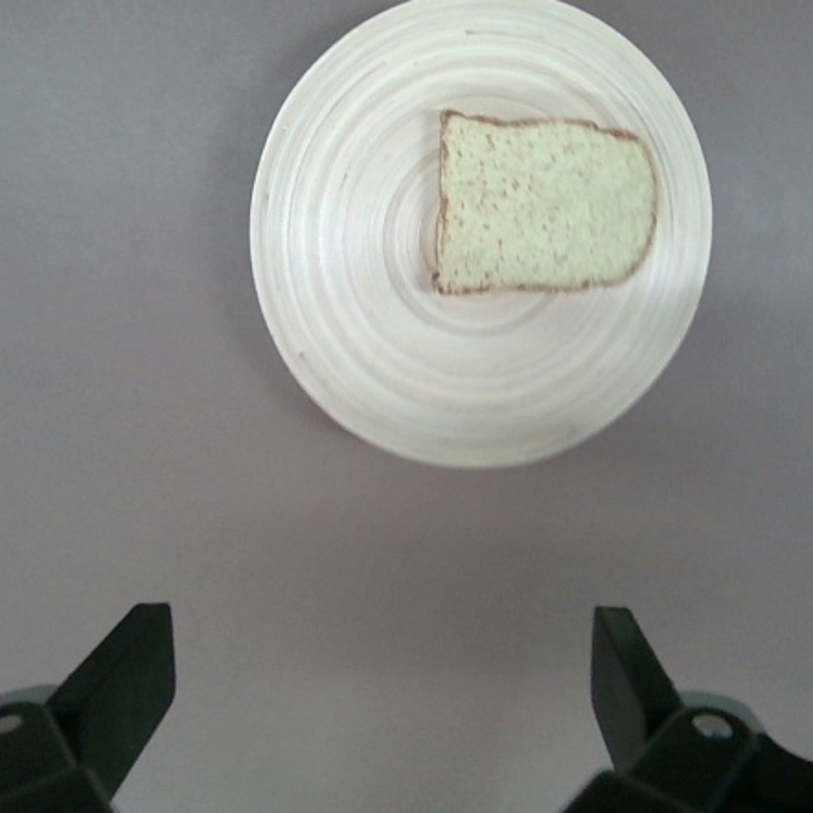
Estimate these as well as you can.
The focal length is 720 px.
- If a slot were just wide enough for the plate located at (504, 379) to pass through, could the bread located at (550, 201) pass through it too?
- yes
- Would you advise leaving a bigger empty area for the plate located at (504, 379) than for the bread located at (550, 201) on a desk?
- yes
